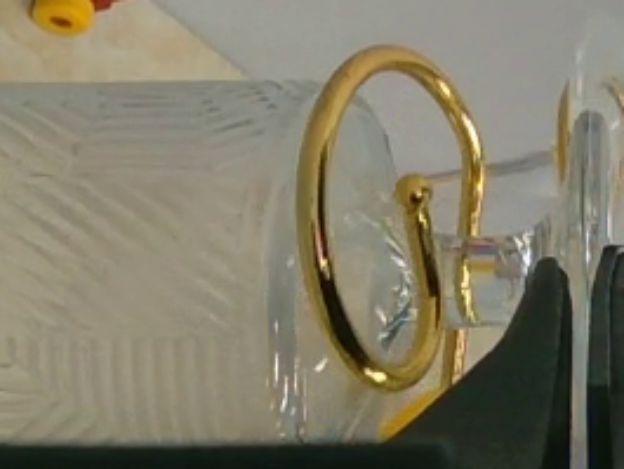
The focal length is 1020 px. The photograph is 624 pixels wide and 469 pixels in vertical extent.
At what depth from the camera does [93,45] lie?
1.968 ft

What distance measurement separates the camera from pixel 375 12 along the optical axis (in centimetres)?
63.3

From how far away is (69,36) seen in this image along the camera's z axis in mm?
587

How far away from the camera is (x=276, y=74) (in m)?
0.718

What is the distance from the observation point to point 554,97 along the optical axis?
0.707 meters

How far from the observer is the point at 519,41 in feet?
2.105

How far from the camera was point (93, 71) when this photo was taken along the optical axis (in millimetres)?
598
